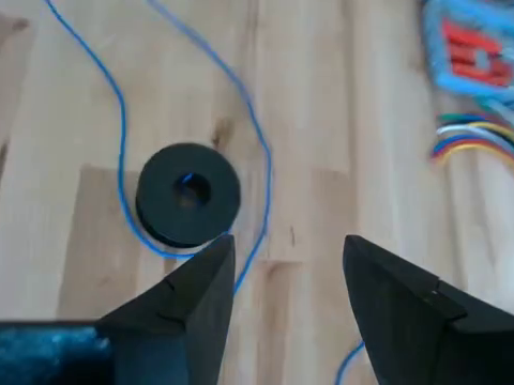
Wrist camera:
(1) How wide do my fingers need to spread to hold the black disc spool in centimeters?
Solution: 6.7 centimeters
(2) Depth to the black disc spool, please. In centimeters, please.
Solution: 23.4 centimeters
